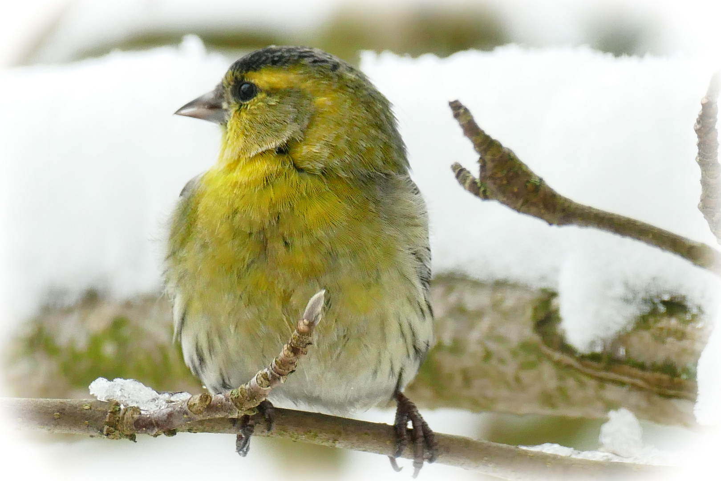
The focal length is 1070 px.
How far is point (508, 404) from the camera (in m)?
0.245
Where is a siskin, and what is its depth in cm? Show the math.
Location: (304, 239)
Opposite edges: (273, 46), (394, 464)
Span in the image = √((394 − 273)² + (464 − 46)²) = 435 px
Real span ≈ 8.2 cm
Depth = focal length × real span ÷ span in the image = 1070 × 8.2 ÷ 435 = 20.2 cm
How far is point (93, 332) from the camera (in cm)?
24.3
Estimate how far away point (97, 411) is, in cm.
18.3
